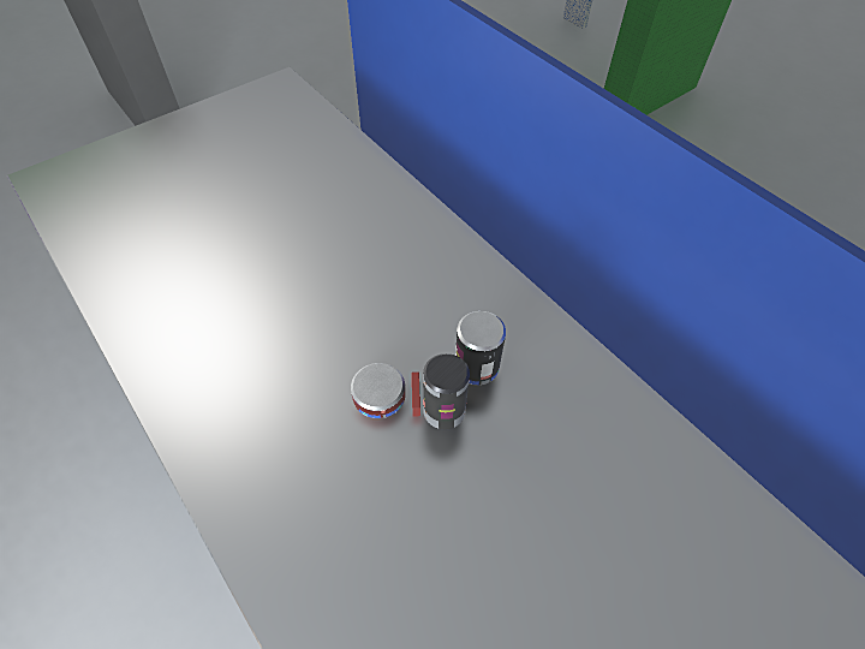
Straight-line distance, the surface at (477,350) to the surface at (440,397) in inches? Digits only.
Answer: 4
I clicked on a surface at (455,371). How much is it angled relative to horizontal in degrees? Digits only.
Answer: 0
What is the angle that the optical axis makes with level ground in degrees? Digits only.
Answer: 54
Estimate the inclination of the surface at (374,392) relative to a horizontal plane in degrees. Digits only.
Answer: 0
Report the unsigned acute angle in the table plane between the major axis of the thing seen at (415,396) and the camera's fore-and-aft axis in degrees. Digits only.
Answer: 3
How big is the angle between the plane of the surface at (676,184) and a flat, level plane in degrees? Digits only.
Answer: 90
